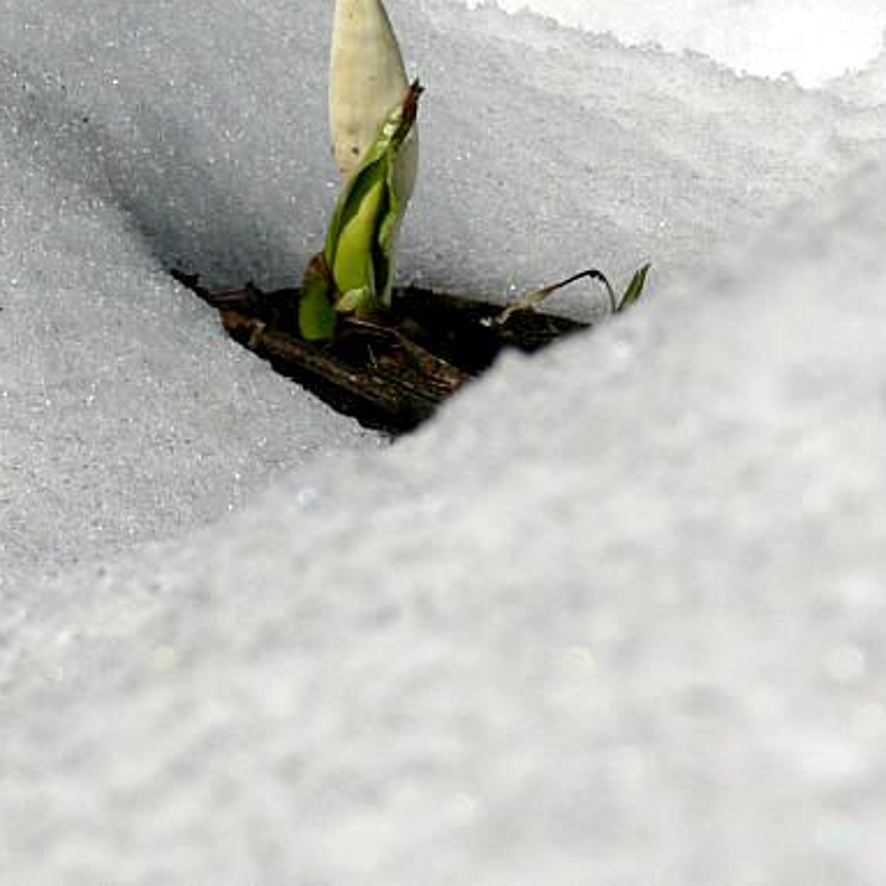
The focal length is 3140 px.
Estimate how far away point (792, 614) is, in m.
0.835
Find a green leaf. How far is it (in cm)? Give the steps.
Pixel: (366, 223)
Edges: (329, 336), (410, 84)
Size in the image = √((410 − 329)² + (336 − 84)²) = 265 px
True size ≈ 12.2 cm
Distance = focal length × true size / size in the image = 3140 × 12.2 / 265 = 144.6 cm
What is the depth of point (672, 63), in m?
1.811
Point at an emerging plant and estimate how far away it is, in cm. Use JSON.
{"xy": [364, 156], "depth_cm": 143.1}
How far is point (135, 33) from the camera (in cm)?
164.8
